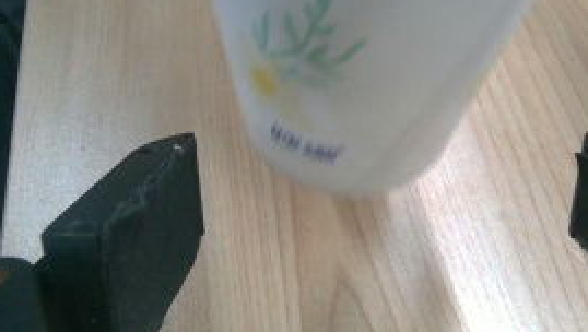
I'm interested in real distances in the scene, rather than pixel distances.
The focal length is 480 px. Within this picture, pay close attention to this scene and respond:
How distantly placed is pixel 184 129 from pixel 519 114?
0.389ft

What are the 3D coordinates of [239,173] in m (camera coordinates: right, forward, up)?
(-0.018, 0.160, -0.002)

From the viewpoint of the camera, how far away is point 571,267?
0.464ft

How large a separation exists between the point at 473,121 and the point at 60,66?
152 mm

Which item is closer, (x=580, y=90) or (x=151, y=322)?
(x=151, y=322)

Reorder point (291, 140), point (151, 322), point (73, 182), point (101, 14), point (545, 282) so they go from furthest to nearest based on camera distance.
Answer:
point (101, 14) → point (73, 182) → point (545, 282) → point (291, 140) → point (151, 322)

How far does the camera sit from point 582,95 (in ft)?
0.54

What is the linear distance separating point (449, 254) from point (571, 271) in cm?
3.8

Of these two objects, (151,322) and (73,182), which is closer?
(151,322)

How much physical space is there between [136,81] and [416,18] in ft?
0.41

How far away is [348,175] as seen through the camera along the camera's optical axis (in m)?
0.10

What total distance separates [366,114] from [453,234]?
7.3 cm

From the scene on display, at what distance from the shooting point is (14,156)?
0.17m

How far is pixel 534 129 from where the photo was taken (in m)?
0.16

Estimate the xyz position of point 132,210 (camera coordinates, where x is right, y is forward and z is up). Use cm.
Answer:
(-2.3, 7.2, -0.6)

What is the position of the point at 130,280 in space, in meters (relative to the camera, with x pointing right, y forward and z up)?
(-0.023, 0.071, -0.016)

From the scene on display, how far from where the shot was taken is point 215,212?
0.512 feet

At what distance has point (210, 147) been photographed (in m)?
0.17

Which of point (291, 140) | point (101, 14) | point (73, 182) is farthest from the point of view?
point (101, 14)

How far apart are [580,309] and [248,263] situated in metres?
0.10

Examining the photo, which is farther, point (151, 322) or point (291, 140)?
point (291, 140)

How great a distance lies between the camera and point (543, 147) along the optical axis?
15.7 cm

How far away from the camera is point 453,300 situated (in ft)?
0.46
